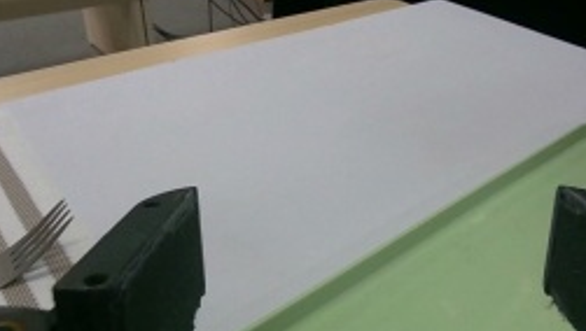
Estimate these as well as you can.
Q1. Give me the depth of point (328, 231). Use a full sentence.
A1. The camera depth at point (328, 231) is 29.5 cm.

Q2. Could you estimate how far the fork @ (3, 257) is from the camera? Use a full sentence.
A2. Judging by eye, the fork @ (3, 257) is 27.4 cm from the camera.

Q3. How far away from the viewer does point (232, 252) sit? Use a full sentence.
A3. In camera coordinates, point (232, 252) has a depth of 28.0 cm.

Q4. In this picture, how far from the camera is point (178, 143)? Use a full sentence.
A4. In camera coordinates, point (178, 143) has a depth of 37.3 cm.

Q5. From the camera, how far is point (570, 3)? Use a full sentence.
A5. Point (570, 3) sits 93.9 cm from the camera.

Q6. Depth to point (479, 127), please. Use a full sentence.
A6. The depth of point (479, 127) is 40.5 cm.

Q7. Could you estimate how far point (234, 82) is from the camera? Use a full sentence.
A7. From the lens, point (234, 82) is about 46.0 cm away.

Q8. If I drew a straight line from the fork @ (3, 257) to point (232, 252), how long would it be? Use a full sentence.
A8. As the crow flies, the fork @ (3, 257) to point (232, 252) is 11.8 cm.

